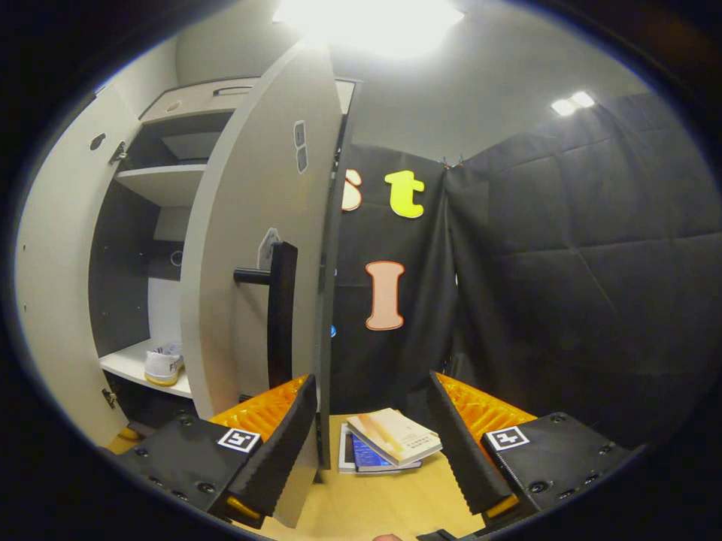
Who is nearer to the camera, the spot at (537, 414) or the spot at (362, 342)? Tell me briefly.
The closer one is the spot at (537, 414).
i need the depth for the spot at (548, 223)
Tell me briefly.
Depth: 54.8 cm.
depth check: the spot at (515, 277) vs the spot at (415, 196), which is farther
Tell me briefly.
The spot at (415, 196), I'd say.
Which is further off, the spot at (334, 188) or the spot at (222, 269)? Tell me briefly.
My answer is the spot at (334, 188).
